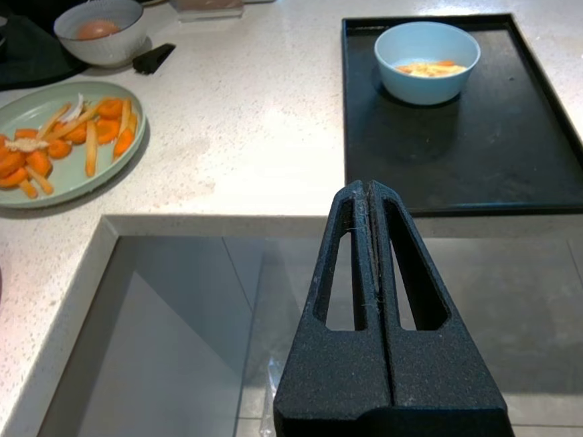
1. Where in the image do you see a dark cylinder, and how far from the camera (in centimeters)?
not found
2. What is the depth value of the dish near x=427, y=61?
54.5 cm
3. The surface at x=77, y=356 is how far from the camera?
44.6 cm
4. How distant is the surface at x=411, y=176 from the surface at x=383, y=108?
11.3 cm
